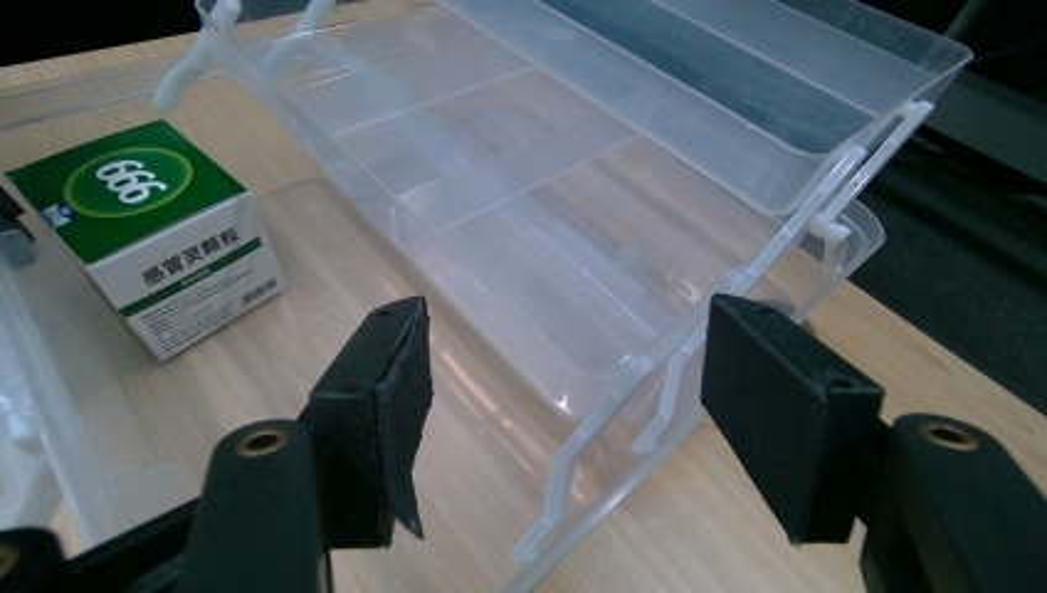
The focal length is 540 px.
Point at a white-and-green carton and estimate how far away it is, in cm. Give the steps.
Location: (146, 208)
Opposite edges: (90, 275), (221, 170)
Size in pixels = √((221 - 90)² + (275 - 170)²) = 168 px
Real size ≈ 7.8 cm
Depth = focal length · real size / size in pixels = 540 · 7.8 / 168 = 25.1 cm
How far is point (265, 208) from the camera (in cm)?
36.9
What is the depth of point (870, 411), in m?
0.07
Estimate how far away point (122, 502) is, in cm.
24.2
